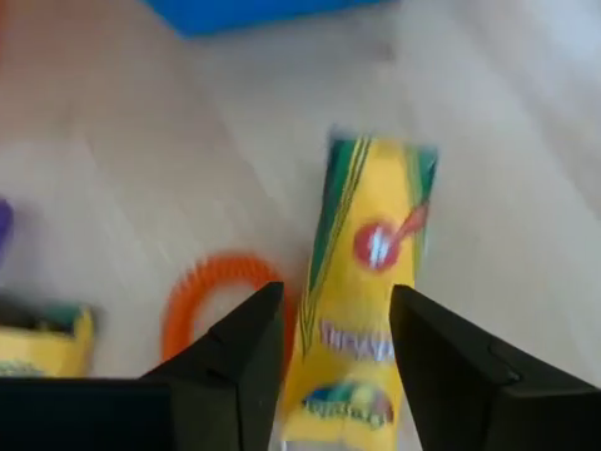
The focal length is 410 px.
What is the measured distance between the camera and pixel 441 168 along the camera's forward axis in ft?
0.473

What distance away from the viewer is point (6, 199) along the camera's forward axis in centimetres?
14.1

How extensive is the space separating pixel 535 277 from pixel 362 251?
0.069 metres

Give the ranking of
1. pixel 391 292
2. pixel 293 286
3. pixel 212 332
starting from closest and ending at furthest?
pixel 212 332 < pixel 391 292 < pixel 293 286

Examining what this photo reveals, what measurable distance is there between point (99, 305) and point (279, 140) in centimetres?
8.4

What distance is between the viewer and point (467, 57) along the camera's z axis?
0.152m

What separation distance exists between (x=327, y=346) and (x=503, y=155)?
0.094 m

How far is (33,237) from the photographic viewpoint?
13.9 cm

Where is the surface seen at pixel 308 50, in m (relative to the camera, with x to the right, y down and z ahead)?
(0.003, -0.065, 0.151)

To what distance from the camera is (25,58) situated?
0.495 ft

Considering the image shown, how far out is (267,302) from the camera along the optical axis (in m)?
0.091

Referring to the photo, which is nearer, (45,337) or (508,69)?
(45,337)

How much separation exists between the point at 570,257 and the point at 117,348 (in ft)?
0.518

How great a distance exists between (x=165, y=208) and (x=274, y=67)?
65 millimetres

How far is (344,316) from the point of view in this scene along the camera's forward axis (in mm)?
110

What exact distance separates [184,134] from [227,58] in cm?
3.3

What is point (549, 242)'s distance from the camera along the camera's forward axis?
140 millimetres

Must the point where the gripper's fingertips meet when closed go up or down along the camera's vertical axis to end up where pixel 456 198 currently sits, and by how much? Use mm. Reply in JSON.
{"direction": "up", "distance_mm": 29}

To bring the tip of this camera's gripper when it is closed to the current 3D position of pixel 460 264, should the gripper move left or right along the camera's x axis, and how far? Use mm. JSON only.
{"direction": "right", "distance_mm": 45}

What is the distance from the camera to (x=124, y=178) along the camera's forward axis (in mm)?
143

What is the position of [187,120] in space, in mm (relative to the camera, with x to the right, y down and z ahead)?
(-41, -38, 146)

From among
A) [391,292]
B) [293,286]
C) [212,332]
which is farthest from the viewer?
[293,286]

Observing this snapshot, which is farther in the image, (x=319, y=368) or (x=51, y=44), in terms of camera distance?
(x=51, y=44)

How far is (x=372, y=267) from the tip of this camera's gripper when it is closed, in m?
0.014

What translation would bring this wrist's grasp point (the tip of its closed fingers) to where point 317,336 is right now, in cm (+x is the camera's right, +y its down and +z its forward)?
(-0.5, 1.0, 0.2)

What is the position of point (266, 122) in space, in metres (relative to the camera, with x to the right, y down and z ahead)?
(-0.012, -0.037, 0.146)

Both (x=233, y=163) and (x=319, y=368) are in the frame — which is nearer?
(x=319, y=368)
